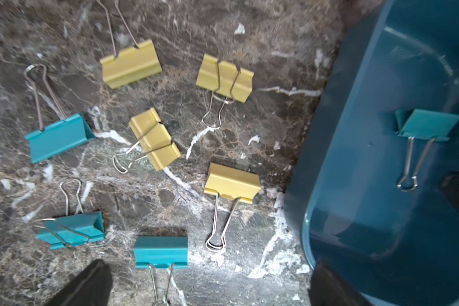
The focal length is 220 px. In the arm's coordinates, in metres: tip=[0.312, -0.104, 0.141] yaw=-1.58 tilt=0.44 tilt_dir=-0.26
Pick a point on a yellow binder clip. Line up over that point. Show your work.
Yellow binder clip: pixel (234, 184)
Where the gripper would land: (193, 194)
Error right in the image ≈ 0.038 m
Error up in the image ≈ 0.011 m
Image right, in the arm's axes = (cos(yaw), sin(yaw)) = (cos(-1.58), sin(-1.58)) = (-0.009, -1.000)
Image up, in the arm's axes = (-sin(yaw), cos(yaw)) = (1.000, -0.009)
Move = error right · image right + error up · image up = 0.038 · (-0.009, -1.000) + 0.011 · (1.000, -0.009) = (0.011, -0.038) m
Target = tip + move = (0.312, -0.104) + (0.011, -0.038) = (0.323, -0.142) m
Length of the move = √(0.011² + (-0.038)²) = 0.040 m
Lined up already (within 0.02 m)? 0.040 ≥ 0.02, so no
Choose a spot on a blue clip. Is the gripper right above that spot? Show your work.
Blue clip: pixel (76, 229)
Where the gripper would land: (193, 194)
Error right in the image ≈ -0.105 m
Error up in the image ≈ -0.022 m
Image right, in the arm's axes = (cos(yaw), sin(yaw)) = (cos(-1.58), sin(-1.58)) = (-0.009, -1.000)
Image up, in the arm's axes = (-sin(yaw), cos(yaw)) = (1.000, -0.009)
Move = error right · image right + error up · image up = -0.105 · (-0.009, -1.000) + (-0.022) · (1.000, -0.009) = (-0.021, 0.105) m
Target = tip + move = (0.312, -0.104) + (-0.021, 0.105) = (0.291, 0.001) m
Length of the move = √((-0.021)² + 0.105²) = 0.107 m
Lined up (within 0.02 m)? 0.107 ≥ 0.02, so no
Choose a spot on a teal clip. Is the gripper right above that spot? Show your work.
Teal clip: pixel (54, 139)
Where the gripper would land: (193, 194)
Error right in the image ≈ -0.122 m
Error up in the image ≈ 0.053 m
Image right, in the arm's axes = (cos(yaw), sin(yaw)) = (cos(-1.58), sin(-1.58)) = (-0.009, -1.000)
Image up, in the arm's axes = (-sin(yaw), cos(yaw)) = (1.000, -0.009)
Move = error right · image right + error up · image up = -0.122 · (-0.009, -1.000) + 0.053 · (1.000, -0.009) = (0.054, 0.122) m
Target = tip + move = (0.312, -0.104) + (0.054, 0.122) = (0.366, 0.018) m
Length of the move = √(0.054² + 0.122²) = 0.133 m
Lined up (within 0.02 m)? 0.133 ≥ 0.02, so no
